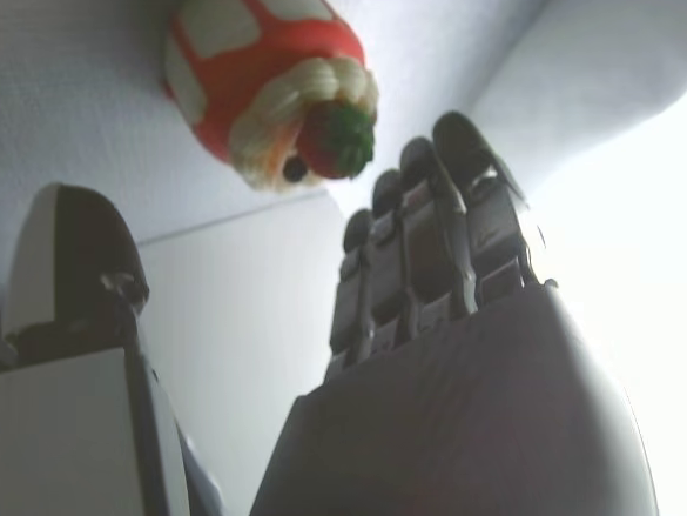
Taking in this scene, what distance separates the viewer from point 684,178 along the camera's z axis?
0.623 feet

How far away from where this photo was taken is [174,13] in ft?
0.427

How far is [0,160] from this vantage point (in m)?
0.137

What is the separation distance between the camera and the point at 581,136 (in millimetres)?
224

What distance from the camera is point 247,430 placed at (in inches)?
7.04

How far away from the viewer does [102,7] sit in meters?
0.118

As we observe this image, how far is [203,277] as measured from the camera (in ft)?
0.705

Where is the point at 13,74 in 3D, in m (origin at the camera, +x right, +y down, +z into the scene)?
(-0.097, -0.054, 0.119)

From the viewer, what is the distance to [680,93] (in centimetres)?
17.9

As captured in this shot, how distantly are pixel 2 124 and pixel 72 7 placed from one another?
45 mm

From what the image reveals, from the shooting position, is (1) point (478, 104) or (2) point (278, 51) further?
(1) point (478, 104)

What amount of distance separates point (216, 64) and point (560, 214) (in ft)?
0.744

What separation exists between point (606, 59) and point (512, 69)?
0.200 ft

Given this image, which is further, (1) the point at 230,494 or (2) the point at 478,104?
(2) the point at 478,104

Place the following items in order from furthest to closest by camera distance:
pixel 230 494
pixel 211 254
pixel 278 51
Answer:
pixel 211 254, pixel 230 494, pixel 278 51

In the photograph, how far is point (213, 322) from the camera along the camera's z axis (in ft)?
0.665

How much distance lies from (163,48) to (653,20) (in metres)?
0.219

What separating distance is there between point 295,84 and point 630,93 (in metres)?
0.185

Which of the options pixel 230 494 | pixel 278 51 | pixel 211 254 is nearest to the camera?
pixel 278 51

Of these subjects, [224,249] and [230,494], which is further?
[224,249]

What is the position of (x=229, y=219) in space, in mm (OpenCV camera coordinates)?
(-68, -23, 240)

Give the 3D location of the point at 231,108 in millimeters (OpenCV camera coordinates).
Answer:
(-34, -46, 124)

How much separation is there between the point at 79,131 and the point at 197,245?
0.090 meters
